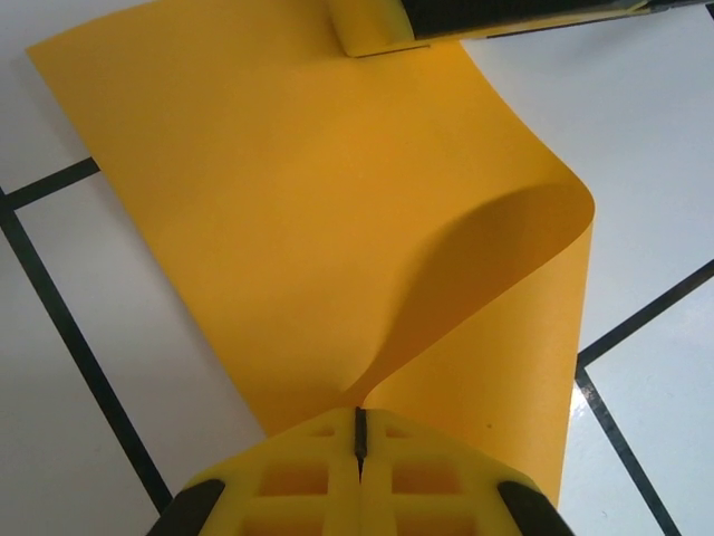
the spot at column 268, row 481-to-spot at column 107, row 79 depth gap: 3 cm
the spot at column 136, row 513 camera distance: 9 cm
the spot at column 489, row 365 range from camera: 10 cm
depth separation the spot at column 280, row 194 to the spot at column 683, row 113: 2 cm
